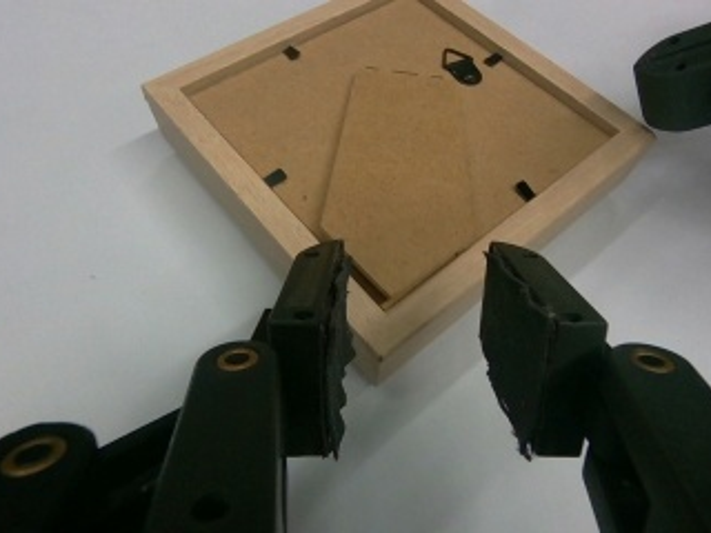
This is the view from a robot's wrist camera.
Which lies at a shorter distance from the camera: the spot at pixel 318,187 or the spot at pixel 676,194?
=> the spot at pixel 318,187
Need depth of the spot at pixel 703,109 from the camera.
=> 13.3 centimeters
What's the distance to the spot at pixel 674,249 from the camera position?
=> 16.6 centimeters
What's the distance to the spot at pixel 365,371 from the camera position?
=> 13.0 centimeters
Tell me if the spot at pixel 189,118 is nearer to the camera than 8.3 centimeters. Reply YES or NO.
=> NO
depth of the spot at pixel 218,287
=> 15.6 centimeters
Could you work out the distance between the spot at pixel 365,371 and the spot at pixel 674,249?
=> 12.1 centimeters
